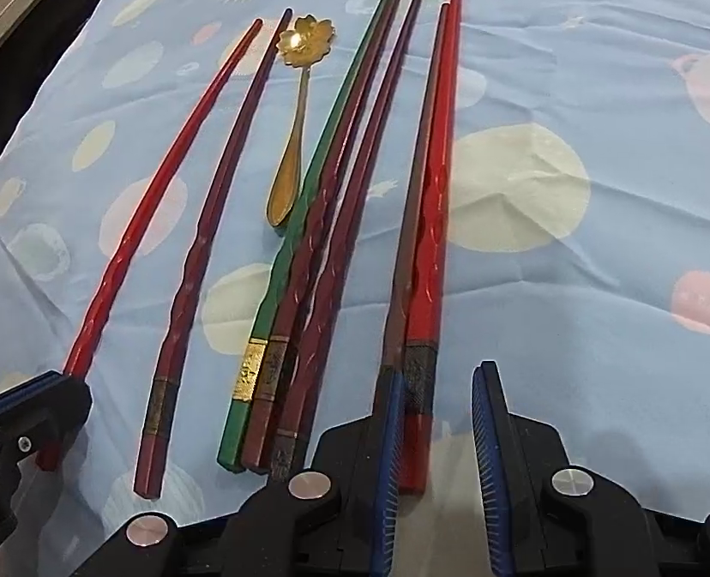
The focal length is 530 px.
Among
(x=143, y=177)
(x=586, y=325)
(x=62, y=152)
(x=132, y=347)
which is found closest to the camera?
(x=586, y=325)

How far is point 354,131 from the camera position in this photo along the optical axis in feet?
0.636

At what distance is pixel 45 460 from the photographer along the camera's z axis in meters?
0.174

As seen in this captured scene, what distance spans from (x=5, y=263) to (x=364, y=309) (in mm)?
222

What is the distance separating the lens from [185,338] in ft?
0.578

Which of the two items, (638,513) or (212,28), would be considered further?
(212,28)

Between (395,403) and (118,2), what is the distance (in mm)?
456

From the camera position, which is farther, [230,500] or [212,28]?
[212,28]

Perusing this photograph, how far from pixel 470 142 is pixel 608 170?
0.048 metres

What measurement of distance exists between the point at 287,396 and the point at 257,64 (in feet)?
0.563

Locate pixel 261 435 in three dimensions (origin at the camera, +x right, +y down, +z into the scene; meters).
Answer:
(-0.027, 0.041, 0.144)

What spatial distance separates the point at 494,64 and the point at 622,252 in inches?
3.72

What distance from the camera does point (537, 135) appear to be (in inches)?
6.41

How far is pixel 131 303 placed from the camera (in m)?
0.195

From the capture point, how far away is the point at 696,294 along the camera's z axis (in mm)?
120

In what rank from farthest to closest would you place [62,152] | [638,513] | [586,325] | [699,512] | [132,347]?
[62,152], [132,347], [586,325], [699,512], [638,513]

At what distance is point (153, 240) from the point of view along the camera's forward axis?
0.208 meters

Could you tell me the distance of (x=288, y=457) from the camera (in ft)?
0.456

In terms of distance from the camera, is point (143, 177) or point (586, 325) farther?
point (143, 177)

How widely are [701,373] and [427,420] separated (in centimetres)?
7.1

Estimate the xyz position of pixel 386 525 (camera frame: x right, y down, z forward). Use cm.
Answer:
(0.4, 3.6, 7.6)

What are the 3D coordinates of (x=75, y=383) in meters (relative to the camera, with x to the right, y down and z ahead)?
(-0.102, 0.035, 0.171)

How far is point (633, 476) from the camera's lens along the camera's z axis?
10.8cm
